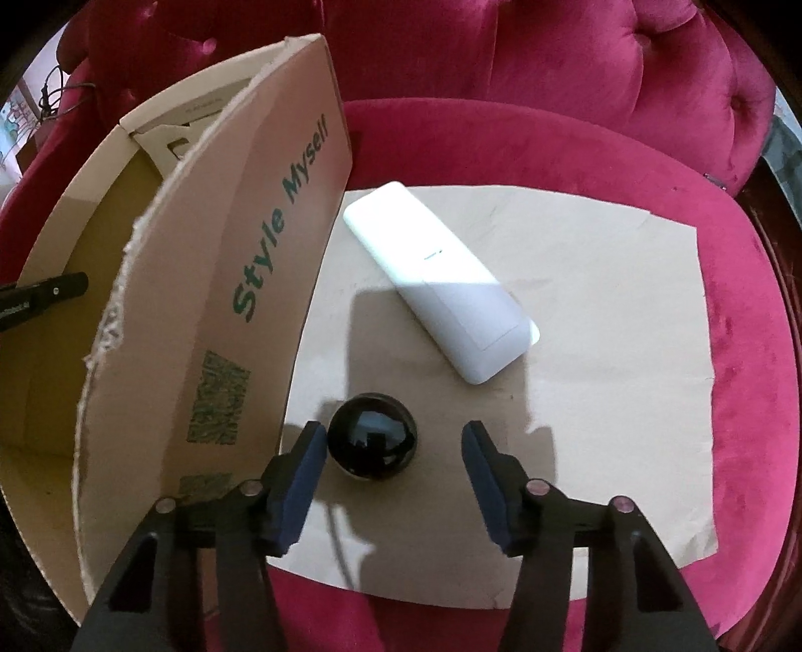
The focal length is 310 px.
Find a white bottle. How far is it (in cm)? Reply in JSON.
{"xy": [466, 311], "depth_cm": 14.7}
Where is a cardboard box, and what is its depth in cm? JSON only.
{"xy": [213, 286], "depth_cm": 9.1}
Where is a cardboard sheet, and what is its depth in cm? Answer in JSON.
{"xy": [602, 411], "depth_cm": 14.0}
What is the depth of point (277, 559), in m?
0.130
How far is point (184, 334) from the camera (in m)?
0.080
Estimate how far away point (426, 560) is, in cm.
12.5
